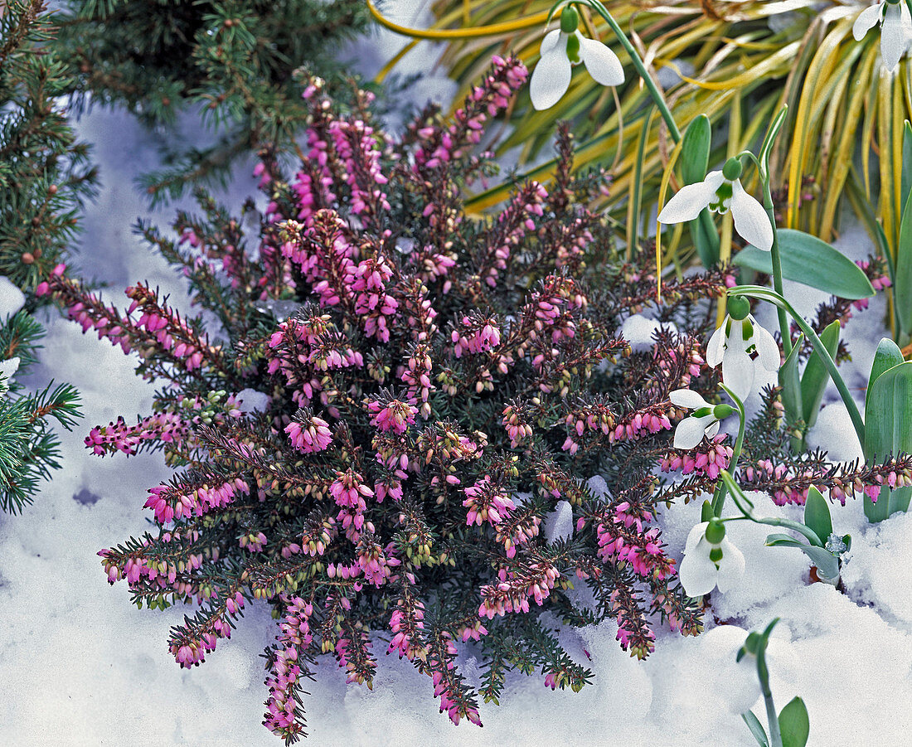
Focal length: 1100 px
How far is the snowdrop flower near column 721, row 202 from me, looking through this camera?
around 14.9 inches

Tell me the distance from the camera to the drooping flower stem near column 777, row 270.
around 17.0 inches

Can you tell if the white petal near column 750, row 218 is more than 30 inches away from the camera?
no

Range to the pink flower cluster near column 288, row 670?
around 16.0 inches

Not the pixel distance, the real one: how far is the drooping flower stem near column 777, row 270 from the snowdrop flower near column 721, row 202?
around 2.6 inches

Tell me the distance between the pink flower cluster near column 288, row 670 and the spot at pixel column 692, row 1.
around 17.6 inches

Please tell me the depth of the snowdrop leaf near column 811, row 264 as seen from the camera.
around 18.8 inches

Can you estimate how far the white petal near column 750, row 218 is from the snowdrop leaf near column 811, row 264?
around 4.7 inches

